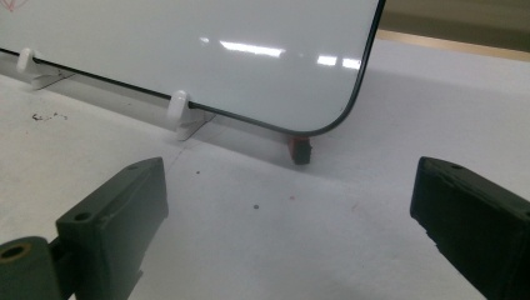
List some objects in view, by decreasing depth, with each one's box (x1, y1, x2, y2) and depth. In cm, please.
white plastic hook: [16, 49, 74, 90]; 24.9 cm
white plastic hook: [168, 90, 212, 141]; 19.0 cm
whiteboard: [0, 0, 384, 135]; 16.6 cm

